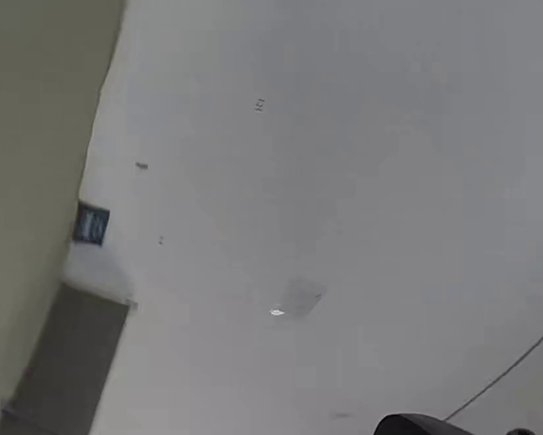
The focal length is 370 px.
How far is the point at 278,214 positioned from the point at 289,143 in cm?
26.7

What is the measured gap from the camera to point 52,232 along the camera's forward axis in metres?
0.961

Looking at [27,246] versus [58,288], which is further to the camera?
[58,288]

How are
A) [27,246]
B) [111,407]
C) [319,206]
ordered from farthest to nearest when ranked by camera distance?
[111,407]
[319,206]
[27,246]

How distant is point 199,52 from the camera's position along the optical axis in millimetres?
1017

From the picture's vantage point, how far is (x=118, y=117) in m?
1.079

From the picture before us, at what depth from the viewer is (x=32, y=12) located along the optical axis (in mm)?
409

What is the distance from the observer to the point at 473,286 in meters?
1.624

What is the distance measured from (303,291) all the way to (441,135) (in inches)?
31.91

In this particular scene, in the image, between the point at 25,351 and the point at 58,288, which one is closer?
the point at 25,351

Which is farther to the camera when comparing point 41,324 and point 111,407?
point 111,407

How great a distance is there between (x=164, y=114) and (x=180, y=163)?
17.4 cm

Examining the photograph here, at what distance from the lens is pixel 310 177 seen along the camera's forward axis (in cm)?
127.2

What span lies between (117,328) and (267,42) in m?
1.134

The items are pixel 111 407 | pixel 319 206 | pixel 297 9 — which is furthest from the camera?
pixel 111 407

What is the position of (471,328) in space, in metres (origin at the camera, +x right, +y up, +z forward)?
(1.096, -0.547, 1.793)

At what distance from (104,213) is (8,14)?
0.985 meters

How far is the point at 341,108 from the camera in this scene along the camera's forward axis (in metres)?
1.157

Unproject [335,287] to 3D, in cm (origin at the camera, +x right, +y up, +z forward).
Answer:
(27.5, -28.4, 154.2)

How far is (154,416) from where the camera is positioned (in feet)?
6.532

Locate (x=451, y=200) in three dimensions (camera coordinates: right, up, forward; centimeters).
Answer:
(70.2, 7.3, 136.9)

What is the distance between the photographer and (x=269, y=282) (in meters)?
1.496

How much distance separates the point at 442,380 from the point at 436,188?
134.9 centimetres
